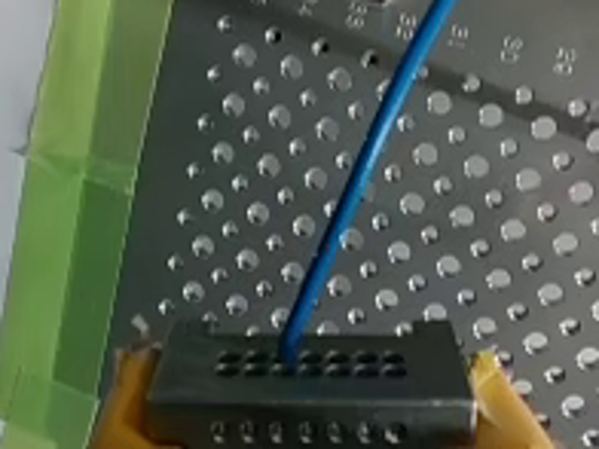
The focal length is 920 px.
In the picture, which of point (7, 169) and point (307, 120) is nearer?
point (307, 120)

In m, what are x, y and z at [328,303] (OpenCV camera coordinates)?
(0.012, 0.032, 0.373)

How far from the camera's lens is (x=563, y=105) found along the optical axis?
1.124 feet

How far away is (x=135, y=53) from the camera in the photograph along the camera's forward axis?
1.245ft

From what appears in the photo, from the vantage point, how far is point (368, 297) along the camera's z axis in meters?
0.369

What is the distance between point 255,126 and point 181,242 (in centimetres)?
5.8

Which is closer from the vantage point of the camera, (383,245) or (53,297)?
(383,245)

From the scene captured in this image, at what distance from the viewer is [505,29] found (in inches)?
13.55

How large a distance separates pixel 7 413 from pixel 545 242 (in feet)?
0.815

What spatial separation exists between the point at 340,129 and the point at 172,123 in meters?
0.070

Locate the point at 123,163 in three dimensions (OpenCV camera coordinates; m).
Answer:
(-0.074, -0.026, 0.387)

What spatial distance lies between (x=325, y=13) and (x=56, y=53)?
116 mm

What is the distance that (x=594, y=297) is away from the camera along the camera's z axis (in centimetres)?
34.8

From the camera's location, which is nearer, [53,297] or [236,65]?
[236,65]

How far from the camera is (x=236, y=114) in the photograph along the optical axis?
37.3 centimetres

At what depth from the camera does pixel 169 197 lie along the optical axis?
0.384 meters

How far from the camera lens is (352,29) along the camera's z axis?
35.7 cm
